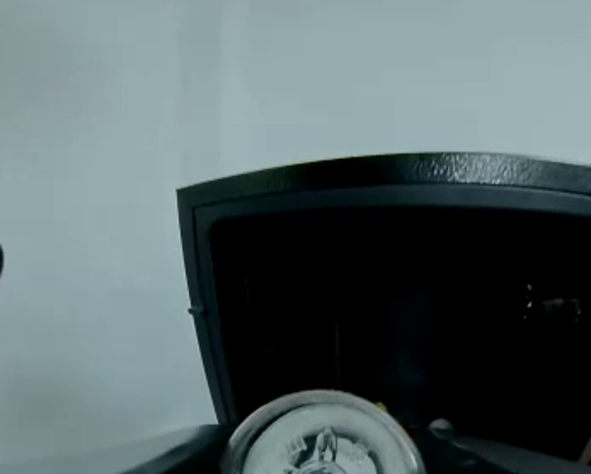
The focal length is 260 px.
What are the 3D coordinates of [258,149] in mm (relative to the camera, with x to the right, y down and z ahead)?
(-85, -198, 593)

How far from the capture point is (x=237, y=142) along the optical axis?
59.6 cm

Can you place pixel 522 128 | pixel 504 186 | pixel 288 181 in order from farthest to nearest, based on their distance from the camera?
pixel 522 128 → pixel 288 181 → pixel 504 186

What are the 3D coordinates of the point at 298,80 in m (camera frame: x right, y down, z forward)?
(0.001, -0.341, 0.550)

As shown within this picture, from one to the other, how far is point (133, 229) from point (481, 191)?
0.599 m

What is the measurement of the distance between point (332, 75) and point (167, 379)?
76.6 cm

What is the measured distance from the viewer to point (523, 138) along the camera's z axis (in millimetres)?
369

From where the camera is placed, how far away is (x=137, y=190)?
1.768 ft

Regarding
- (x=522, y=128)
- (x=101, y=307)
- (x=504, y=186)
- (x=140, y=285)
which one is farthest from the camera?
(x=140, y=285)

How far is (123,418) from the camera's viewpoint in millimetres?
409

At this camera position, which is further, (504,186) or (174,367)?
(174,367)

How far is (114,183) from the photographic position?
0.493 m

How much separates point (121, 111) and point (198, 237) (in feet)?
1.603

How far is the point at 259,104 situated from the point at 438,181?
0.543 m

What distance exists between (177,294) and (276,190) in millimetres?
525

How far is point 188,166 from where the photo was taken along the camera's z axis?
619 millimetres

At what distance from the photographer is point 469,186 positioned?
0.136 metres

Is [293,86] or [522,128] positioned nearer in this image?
[522,128]

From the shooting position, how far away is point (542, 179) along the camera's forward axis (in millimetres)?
115

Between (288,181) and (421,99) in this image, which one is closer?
(288,181)

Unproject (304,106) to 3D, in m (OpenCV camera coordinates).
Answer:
(0.014, -0.279, 0.549)

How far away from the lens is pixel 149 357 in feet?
1.649

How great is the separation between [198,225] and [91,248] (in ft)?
1.235
